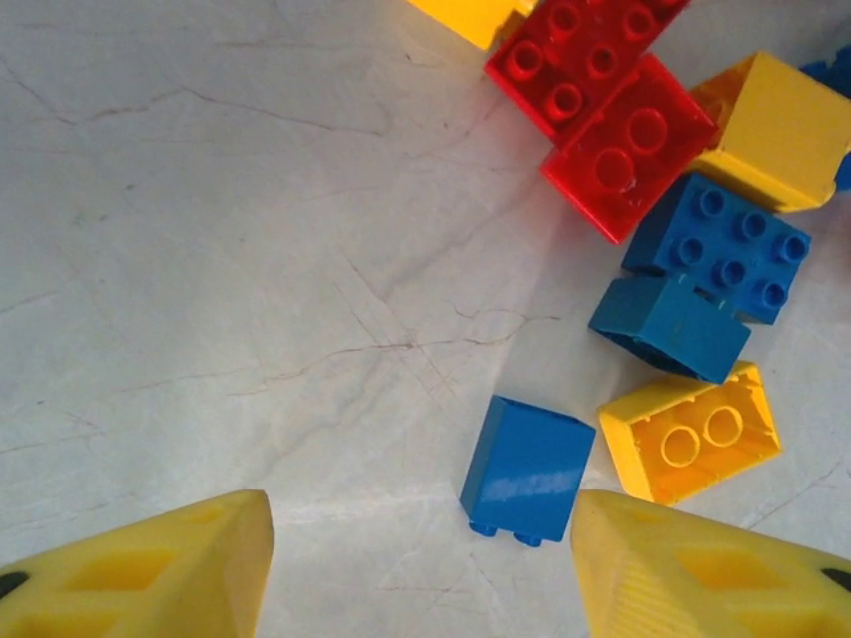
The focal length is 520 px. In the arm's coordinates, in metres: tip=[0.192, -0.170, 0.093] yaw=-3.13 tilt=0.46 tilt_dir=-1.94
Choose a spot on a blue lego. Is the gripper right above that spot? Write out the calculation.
Blue lego: at (528, 468)
Spot straight below the gripper: (377, 422)
Error right in the picture: about 0.046 m
Error up in the picture: about -0.014 m
Picture right, in the arm's axes = (cos(yaw), sin(yaw)) = (cos(-3.13), sin(-3.13)) = (-1.000, -0.012)
Picture up, in the arm's axes = (-sin(yaw), cos(yaw)) = (0.012, -1.000)
Move = error right * picture right + error up * picture up = 0.046 * (-1.000, -0.012) + (-0.014) * (0.012, -1.000) = (-0.046, 0.013) m
Goal = tip + move = (0.192, -0.170) + (-0.046, 0.013) = (0.146, -0.157) m
Distance to move = sqrt((-0.046)^2 + 0.013^2) = 0.048 m
Lined up (within 0.02 m)? 0.048 >= 0.02, so no
